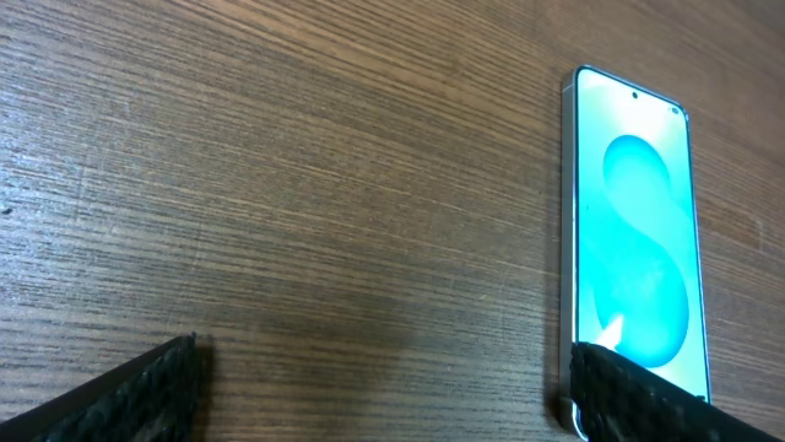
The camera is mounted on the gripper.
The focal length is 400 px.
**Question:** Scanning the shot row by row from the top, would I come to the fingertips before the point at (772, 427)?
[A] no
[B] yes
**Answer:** [B]

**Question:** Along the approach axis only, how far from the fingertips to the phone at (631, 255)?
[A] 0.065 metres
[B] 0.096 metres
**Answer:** [A]

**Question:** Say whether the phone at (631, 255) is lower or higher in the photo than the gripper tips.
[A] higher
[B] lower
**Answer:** [A]

